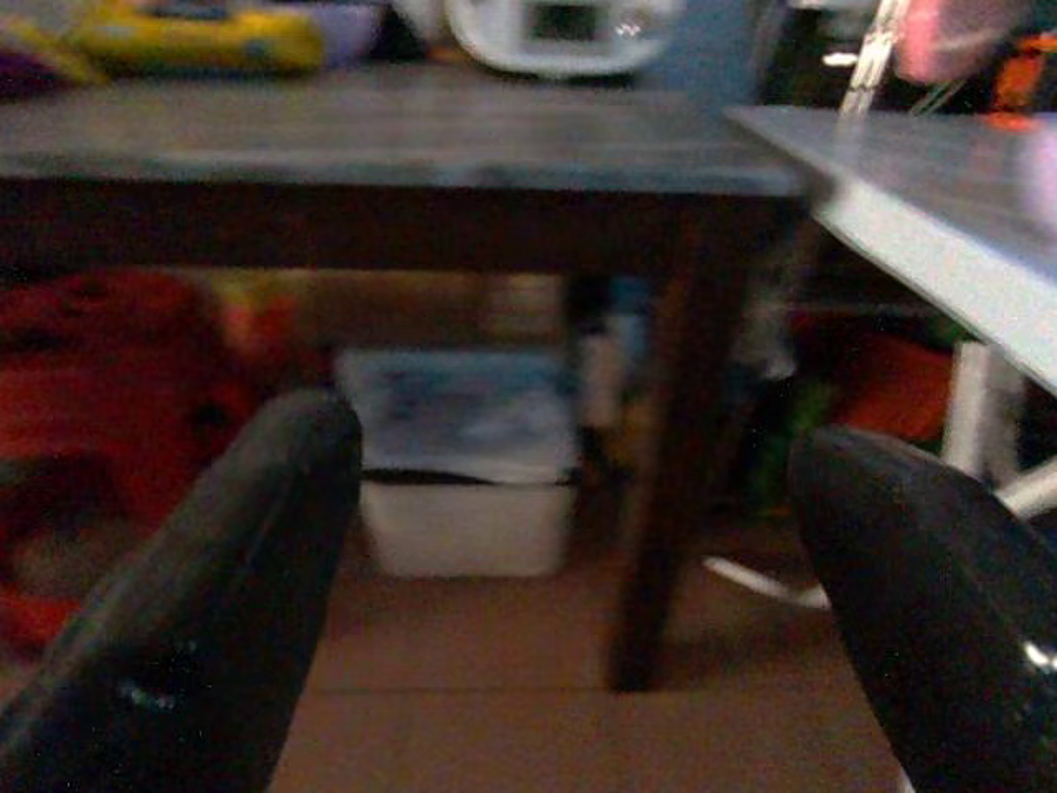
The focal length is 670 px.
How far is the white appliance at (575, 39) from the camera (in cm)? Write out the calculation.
Real size ≈ 25.1 cm
Edges: (458, 39), (669, 39)
Size in pixels = 669 - 458 = 211 px
Distance from the camera = focal length * real size / size in pixels = 670 * 25.1 / 211 = 79.7 cm
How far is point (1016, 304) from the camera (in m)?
0.349
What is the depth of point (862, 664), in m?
0.080
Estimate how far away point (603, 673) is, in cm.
89.8
